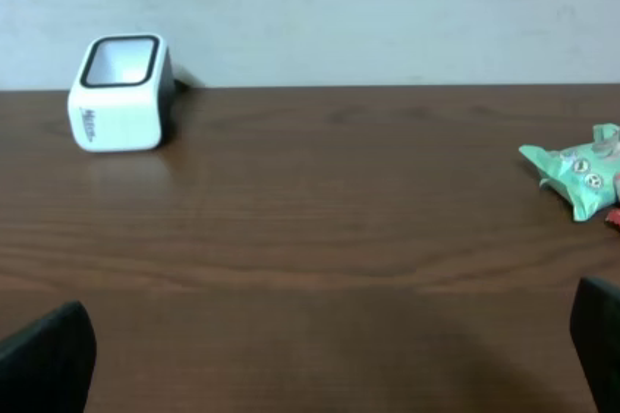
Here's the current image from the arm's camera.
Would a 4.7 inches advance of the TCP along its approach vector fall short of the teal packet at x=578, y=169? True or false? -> True.
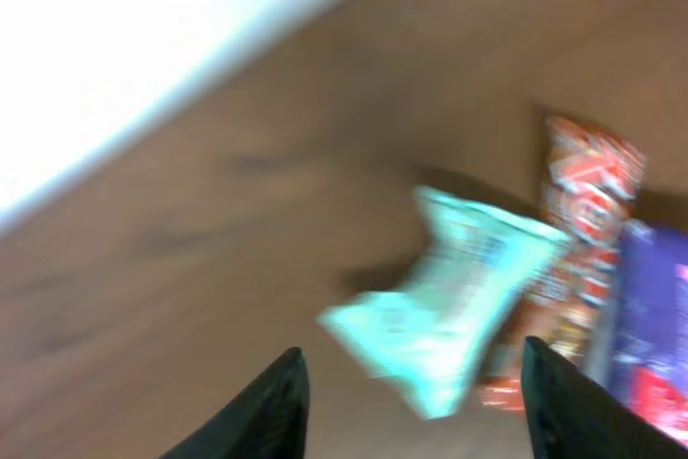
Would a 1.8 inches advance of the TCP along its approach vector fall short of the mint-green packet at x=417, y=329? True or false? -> True.
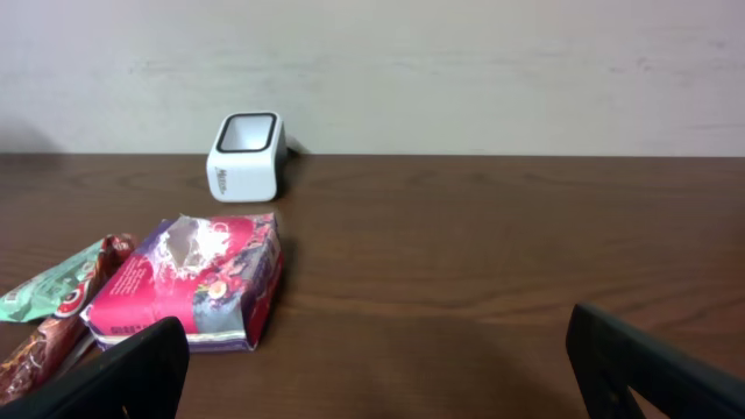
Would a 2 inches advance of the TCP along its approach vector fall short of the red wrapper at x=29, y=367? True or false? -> True.
